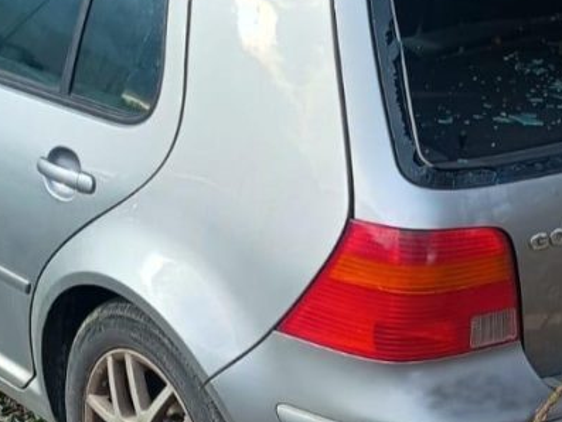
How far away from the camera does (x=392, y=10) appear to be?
2.92 meters

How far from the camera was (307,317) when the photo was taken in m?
2.85

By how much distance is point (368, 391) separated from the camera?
9.19 ft

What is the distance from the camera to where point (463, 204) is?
9.06 ft

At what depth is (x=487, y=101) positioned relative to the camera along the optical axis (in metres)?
3.03

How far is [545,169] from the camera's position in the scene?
284 cm

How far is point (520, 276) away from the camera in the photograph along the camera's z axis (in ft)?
9.23

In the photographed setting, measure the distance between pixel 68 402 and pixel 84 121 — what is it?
2.08 feet

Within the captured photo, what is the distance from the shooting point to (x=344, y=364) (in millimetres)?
2821

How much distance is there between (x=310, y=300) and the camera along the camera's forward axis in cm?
284

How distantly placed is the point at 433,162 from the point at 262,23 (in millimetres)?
458

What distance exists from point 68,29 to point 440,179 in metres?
1.08

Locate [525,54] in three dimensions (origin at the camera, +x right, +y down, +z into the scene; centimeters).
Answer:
(52, -33, 327)

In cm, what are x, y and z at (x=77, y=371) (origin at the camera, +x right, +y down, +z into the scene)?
(-44, 34, 340)

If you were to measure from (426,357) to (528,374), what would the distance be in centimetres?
21

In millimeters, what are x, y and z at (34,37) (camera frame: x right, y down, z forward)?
(-562, -398, 3566)
